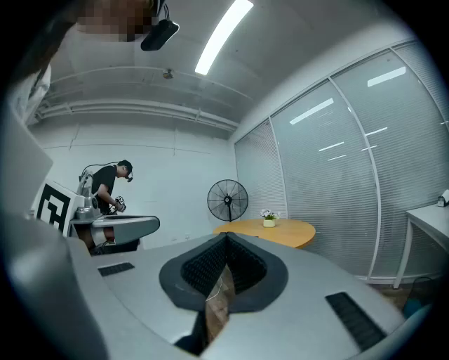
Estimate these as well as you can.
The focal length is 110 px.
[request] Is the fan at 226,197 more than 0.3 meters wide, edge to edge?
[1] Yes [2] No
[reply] 1
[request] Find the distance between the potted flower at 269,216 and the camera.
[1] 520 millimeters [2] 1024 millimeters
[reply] 2
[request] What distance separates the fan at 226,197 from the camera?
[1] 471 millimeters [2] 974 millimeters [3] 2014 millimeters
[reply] 3
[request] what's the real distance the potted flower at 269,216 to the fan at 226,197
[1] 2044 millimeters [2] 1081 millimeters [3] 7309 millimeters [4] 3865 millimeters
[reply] 2
